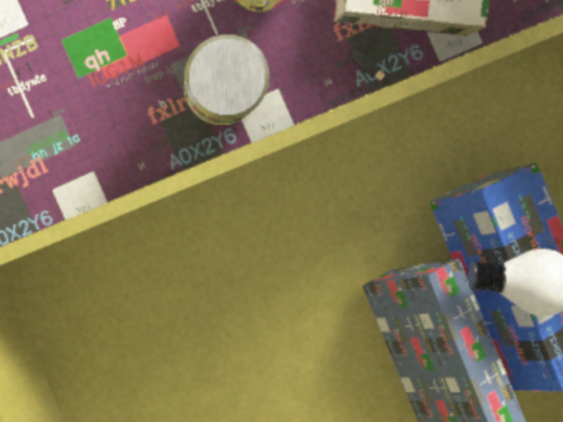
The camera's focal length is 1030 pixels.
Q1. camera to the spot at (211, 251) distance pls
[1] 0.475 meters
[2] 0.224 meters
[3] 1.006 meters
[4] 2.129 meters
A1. 3

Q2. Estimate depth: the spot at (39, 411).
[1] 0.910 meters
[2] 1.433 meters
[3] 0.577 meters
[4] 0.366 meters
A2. 1

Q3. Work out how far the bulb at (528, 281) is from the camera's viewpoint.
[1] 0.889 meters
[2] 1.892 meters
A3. 1

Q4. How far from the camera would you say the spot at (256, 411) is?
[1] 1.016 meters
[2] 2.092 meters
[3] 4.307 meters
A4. 1

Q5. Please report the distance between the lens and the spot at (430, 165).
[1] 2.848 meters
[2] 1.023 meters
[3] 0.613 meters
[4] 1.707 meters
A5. 2

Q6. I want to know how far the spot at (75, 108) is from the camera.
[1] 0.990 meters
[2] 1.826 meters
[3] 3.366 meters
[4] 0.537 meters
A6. 1

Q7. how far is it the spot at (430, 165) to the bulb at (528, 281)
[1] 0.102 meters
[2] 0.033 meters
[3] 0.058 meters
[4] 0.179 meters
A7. 4

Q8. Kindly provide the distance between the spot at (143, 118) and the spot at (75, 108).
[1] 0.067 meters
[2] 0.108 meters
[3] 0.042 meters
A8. 1

